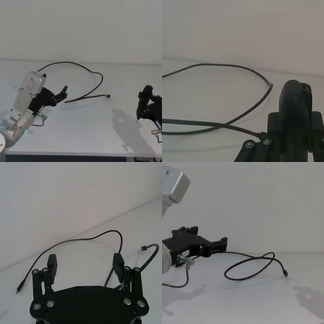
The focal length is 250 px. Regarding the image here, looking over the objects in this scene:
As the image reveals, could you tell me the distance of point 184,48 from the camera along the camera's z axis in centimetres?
62.2

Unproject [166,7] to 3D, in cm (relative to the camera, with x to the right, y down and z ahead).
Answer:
(-16.7, -16.4, 57.5)

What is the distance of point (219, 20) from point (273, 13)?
12.5cm

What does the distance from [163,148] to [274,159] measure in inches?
11.04

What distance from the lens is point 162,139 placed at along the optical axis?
1.324 feet

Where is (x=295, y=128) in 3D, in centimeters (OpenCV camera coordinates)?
(3.3, 3.0, 15.1)

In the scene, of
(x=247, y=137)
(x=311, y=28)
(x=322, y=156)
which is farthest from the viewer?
(x=311, y=28)

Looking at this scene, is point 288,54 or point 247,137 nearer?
point 247,137

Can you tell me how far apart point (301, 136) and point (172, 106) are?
1.175ft

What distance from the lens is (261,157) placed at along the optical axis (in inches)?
5.52

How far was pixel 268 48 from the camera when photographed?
0.55 meters

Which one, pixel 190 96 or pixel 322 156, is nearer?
pixel 322 156

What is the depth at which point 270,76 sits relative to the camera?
543mm

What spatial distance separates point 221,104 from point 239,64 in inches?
5.91

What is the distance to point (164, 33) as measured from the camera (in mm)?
615

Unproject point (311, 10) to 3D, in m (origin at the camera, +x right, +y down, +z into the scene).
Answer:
(0.135, -0.141, 0.469)

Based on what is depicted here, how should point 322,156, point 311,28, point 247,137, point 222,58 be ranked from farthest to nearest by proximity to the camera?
point 222,58, point 311,28, point 247,137, point 322,156

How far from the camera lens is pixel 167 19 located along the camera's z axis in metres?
0.59

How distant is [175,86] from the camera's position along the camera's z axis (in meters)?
0.53

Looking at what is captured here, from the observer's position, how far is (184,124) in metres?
0.43

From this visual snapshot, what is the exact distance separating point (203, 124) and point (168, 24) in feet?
0.95

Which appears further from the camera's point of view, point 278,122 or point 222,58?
point 222,58
